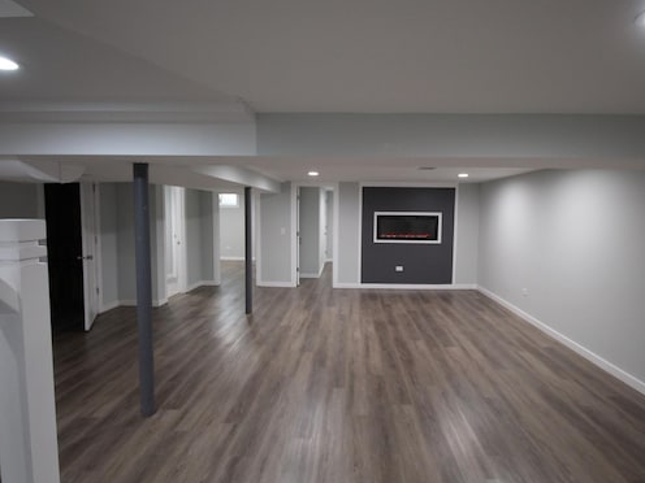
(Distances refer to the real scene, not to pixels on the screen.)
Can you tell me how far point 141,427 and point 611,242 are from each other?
4485 mm

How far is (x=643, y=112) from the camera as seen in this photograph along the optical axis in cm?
227

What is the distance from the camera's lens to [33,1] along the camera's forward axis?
119 cm

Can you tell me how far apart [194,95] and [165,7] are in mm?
1028

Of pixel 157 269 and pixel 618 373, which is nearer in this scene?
pixel 618 373

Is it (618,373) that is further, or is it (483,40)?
(618,373)

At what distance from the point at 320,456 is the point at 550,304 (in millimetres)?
3875

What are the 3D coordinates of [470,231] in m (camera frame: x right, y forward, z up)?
(2.95, 7.92, 0.19)

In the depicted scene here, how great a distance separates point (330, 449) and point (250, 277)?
381 centimetres

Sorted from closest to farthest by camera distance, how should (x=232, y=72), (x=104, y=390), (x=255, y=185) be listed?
(x=232, y=72), (x=104, y=390), (x=255, y=185)

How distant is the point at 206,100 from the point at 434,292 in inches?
250

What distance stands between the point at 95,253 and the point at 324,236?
610cm

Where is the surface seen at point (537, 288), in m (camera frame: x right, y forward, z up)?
(2.95, 5.38, -0.65)

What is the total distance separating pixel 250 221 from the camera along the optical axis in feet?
19.9

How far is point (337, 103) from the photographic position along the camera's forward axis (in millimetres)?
2225

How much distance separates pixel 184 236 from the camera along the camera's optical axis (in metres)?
7.52

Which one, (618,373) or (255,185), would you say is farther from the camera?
(255,185)

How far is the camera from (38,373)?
96cm

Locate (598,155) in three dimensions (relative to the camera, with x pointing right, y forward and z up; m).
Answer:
(1.65, 2.36, 0.51)

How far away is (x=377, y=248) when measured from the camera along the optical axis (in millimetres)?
8073

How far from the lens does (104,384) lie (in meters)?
3.62

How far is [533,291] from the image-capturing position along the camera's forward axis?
5.49 m

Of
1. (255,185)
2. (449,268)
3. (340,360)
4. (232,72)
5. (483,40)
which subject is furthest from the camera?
(449,268)
